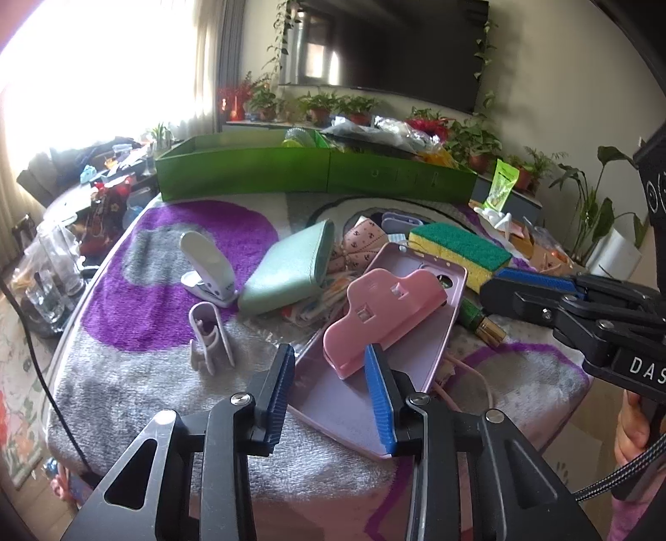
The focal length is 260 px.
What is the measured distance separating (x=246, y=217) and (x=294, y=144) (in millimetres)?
226

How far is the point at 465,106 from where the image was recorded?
1.148 meters

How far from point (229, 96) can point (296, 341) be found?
2589 mm

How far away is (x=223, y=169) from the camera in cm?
31.7

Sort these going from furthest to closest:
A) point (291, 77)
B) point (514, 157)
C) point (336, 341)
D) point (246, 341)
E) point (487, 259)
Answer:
point (291, 77) → point (514, 157) → point (487, 259) → point (246, 341) → point (336, 341)

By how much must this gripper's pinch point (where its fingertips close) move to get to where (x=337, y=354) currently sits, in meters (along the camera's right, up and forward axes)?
(0.004, -0.003, 0.004)

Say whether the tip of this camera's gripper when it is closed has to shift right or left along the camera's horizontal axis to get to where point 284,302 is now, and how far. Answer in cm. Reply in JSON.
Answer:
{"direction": "left", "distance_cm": 3.0}

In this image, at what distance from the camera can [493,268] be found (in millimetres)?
189

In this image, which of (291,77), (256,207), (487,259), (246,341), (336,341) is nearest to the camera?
(336,341)

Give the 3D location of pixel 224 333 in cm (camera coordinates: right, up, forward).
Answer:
(-6.8, -3.2, 15.3)

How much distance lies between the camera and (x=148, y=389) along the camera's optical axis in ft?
0.413

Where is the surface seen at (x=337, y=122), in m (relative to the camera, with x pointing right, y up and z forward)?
(0.010, 0.256, 0.348)

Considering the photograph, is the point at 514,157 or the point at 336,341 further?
the point at 514,157

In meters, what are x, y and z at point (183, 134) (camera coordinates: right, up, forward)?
(-1.461, 1.482, 1.920)

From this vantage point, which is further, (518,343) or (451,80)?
(451,80)

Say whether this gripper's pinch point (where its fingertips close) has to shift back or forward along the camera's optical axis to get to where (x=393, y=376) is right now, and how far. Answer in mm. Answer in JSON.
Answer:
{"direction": "back", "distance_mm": 38}

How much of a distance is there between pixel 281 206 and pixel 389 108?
162.8cm

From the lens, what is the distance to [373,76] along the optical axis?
132.4cm

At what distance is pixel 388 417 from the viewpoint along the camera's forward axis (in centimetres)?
7.2

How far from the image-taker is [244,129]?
6.200 ft

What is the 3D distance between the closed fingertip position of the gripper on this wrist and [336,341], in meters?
0.008

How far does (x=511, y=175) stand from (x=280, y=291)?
0.822 meters

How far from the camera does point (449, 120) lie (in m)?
1.222

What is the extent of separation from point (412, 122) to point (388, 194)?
183mm

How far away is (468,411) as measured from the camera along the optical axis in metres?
0.138

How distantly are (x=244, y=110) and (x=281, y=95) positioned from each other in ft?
1.334

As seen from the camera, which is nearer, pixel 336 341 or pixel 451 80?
pixel 336 341
